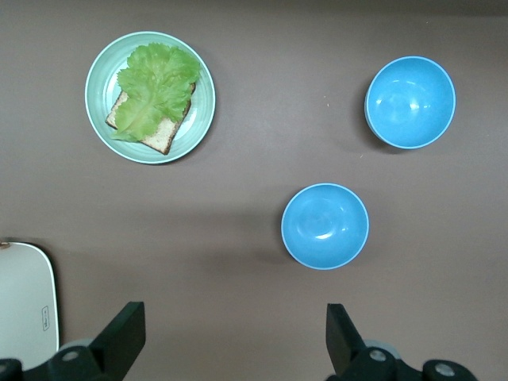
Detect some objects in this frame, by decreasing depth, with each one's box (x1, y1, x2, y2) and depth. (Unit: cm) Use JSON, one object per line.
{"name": "blue bowl", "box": [281, 183, 369, 270], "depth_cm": 51.0}
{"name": "blue bowl", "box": [364, 56, 456, 149], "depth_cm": 49.0}
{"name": "bread slice", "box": [106, 83, 195, 155], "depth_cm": 48.7}
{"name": "light green plate", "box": [85, 32, 216, 164], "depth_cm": 48.2}
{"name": "green lettuce leaf", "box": [112, 43, 200, 141], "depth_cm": 46.9}

